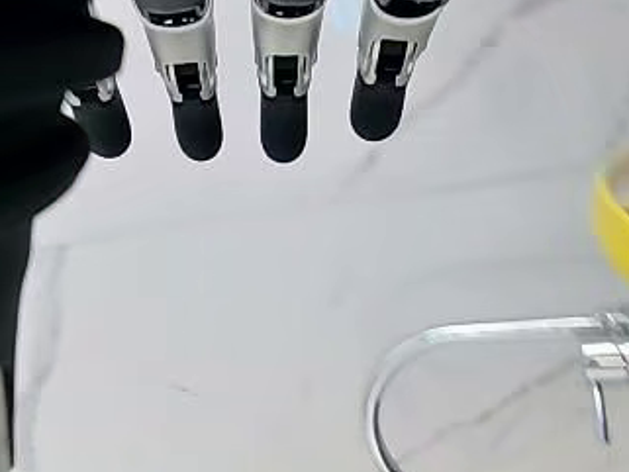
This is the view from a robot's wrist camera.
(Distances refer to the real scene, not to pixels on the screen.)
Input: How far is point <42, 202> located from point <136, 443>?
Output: 27.5 inches
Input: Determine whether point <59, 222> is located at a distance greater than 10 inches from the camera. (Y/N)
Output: Y
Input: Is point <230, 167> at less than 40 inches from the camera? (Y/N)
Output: Y
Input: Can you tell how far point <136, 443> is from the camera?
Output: 27.6 inches
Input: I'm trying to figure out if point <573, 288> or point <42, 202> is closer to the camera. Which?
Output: point <42, 202>
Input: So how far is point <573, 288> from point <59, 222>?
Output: 18.9 inches
